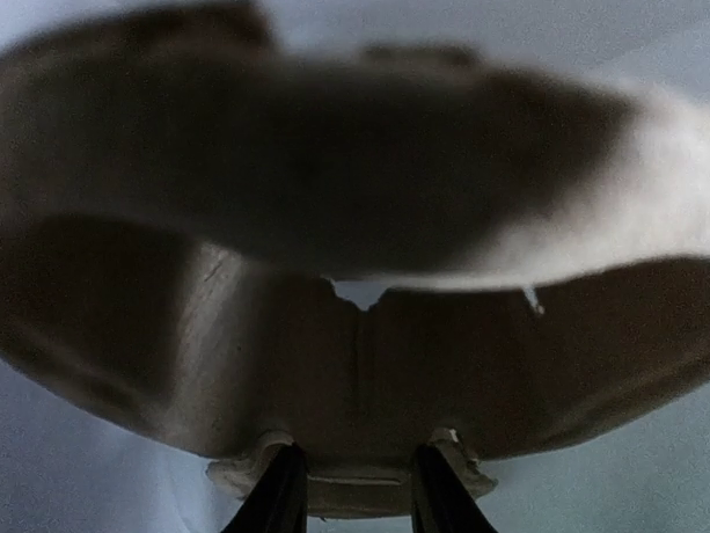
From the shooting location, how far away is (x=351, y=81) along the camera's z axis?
0.11 m

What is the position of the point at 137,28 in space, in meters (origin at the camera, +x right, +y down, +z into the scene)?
(-0.075, -0.081, 0.104)

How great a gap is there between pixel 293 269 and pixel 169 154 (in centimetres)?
5.1

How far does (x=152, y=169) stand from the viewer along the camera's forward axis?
0.10m

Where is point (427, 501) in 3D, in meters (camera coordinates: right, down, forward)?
(0.015, 0.050, 0.073)

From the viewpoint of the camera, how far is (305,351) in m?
0.10

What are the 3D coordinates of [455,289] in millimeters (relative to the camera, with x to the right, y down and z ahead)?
(27, 6, 104)

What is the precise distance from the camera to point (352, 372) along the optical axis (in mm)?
92

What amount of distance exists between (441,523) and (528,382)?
0.05m

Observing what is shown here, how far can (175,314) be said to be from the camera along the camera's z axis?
0.10m

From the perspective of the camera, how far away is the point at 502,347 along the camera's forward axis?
9.9 cm

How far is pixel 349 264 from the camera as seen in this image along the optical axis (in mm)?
105

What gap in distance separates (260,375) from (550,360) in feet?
0.25

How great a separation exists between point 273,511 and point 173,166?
94 mm

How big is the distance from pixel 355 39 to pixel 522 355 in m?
0.10

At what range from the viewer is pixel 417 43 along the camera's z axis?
10.3cm

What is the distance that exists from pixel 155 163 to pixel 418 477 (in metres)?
0.11

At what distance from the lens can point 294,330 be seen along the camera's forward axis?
0.320ft
